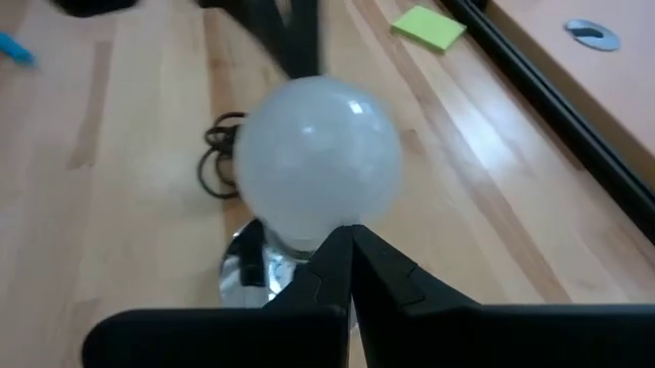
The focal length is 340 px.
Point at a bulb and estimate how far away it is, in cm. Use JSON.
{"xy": [319, 156], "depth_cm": 11.6}
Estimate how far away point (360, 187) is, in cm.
12.1
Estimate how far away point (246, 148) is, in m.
0.13
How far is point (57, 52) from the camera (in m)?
0.32
